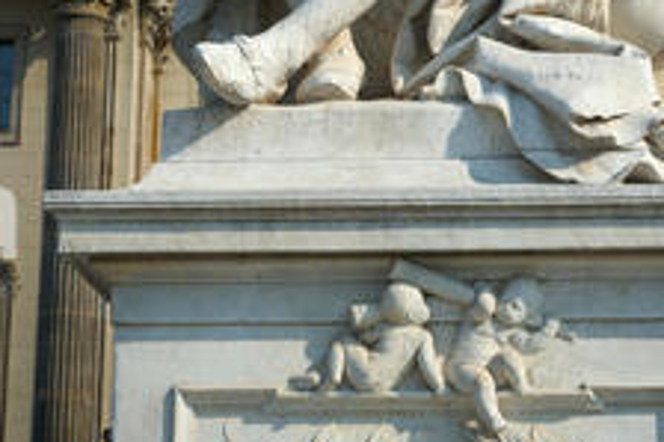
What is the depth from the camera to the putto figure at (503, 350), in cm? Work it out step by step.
Opposite edges: (537, 291), (474, 414)
Physical span across the line of sight: about 32.2 cm
Span in pixels = sqrt((537 - 474)^2 + (414 - 291)^2) = 138 px
Focal length: about 2410 px
Distance from the camera = focal length * physical span / span in pixels = 2410 * 32.2 / 138 = 562.3 cm
